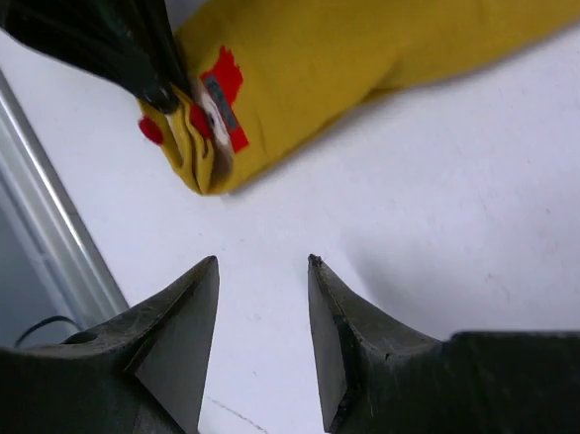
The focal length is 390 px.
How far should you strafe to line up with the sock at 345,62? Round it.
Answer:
Right by 3 cm.
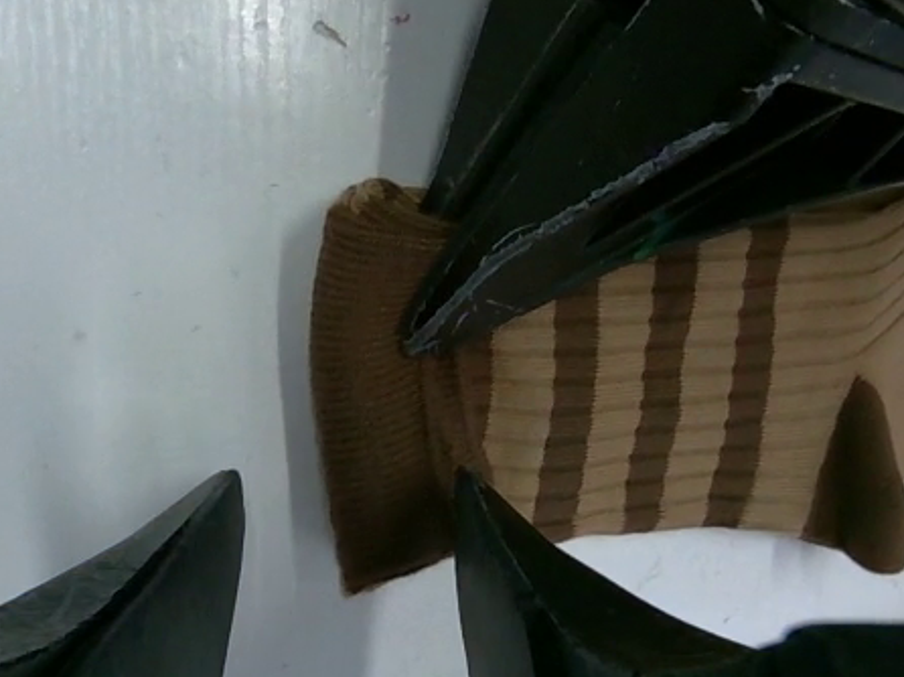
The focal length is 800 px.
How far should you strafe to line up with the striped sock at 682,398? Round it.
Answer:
Right by 8 cm.
